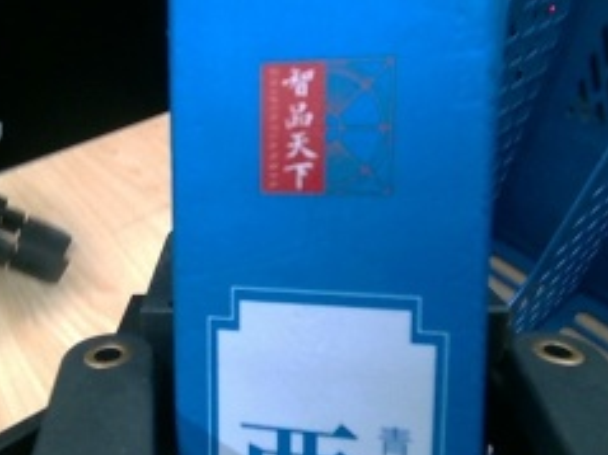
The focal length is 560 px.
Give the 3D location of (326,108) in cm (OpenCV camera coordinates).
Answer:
(0.2, -1.3, 6.1)

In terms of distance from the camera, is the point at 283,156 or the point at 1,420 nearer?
the point at 283,156

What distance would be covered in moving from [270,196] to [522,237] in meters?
0.454

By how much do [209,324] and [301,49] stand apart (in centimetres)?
3.4

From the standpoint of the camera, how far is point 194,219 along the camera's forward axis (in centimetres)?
6.5

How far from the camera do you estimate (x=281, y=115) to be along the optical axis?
62 mm

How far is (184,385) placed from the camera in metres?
0.069

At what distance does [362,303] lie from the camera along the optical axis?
65 millimetres

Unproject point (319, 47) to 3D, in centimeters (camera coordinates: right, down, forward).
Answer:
(0.2, -2.0, 6.0)

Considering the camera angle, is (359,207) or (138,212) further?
(138,212)

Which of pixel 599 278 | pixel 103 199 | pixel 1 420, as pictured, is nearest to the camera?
pixel 1 420

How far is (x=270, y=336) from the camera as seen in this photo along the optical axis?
0.218 ft

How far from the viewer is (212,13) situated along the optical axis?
61 millimetres

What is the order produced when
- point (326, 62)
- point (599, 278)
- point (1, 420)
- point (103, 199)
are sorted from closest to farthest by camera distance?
point (326, 62)
point (1, 420)
point (599, 278)
point (103, 199)

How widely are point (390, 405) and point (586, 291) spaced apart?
447 millimetres

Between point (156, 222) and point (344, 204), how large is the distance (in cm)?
46.3

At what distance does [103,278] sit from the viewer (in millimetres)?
447

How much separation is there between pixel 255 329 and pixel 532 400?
3.4cm

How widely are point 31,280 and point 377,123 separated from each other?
0.446 metres

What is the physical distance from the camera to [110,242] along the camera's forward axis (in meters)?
0.479

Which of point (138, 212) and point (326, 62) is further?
point (138, 212)

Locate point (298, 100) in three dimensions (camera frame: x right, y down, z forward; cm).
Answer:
(-0.1, -1.4, 6.2)

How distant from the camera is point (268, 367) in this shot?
67 millimetres
